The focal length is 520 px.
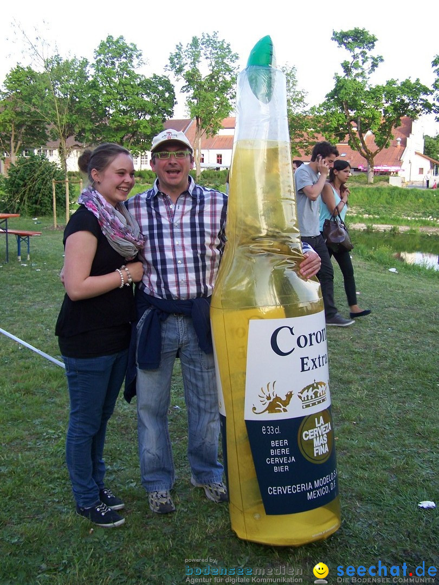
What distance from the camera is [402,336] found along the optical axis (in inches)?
239

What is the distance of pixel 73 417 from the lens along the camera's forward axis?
8.77 feet

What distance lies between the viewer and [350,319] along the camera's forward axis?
21.9ft

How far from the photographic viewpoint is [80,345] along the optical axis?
8.40 feet

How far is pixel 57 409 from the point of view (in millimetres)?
4066

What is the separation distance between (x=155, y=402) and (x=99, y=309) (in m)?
0.61

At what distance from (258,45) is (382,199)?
33.9 meters

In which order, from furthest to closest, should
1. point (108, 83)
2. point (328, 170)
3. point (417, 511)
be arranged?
1. point (108, 83)
2. point (328, 170)
3. point (417, 511)

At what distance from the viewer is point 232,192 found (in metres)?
2.53

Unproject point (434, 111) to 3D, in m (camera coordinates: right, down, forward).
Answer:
(18.63, -15.72, 45.31)

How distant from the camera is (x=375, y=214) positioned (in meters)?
31.1

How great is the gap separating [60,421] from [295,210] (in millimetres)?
2447

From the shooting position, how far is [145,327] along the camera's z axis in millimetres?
2648

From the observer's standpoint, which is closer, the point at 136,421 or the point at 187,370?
the point at 187,370

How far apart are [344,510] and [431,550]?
47 cm

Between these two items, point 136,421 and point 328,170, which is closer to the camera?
point 136,421

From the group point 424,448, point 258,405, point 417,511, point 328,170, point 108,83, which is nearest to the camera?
point 258,405

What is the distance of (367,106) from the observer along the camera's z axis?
46.0 metres

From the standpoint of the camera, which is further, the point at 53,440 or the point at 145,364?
the point at 53,440

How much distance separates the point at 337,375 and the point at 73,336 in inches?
115

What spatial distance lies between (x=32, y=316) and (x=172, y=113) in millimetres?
44658

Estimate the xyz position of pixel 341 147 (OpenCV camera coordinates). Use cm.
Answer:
(1402, -1677, 6022)

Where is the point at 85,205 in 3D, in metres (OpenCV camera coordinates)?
(-0.64, -0.42, 2.50)
